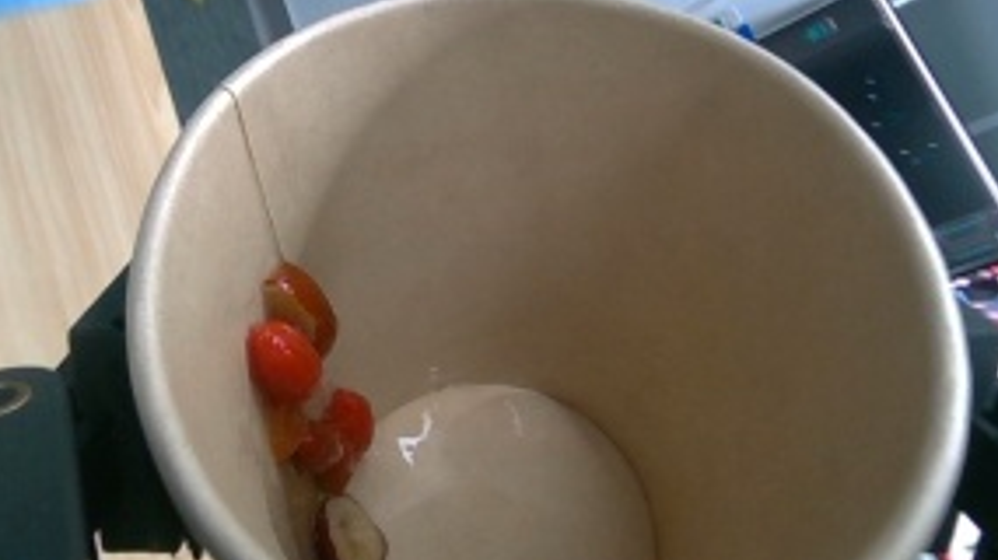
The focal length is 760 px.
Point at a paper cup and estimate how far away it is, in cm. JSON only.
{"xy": [551, 299], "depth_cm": 14.0}
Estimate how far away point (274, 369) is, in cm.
9.3
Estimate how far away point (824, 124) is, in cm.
8.5
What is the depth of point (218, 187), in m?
0.08
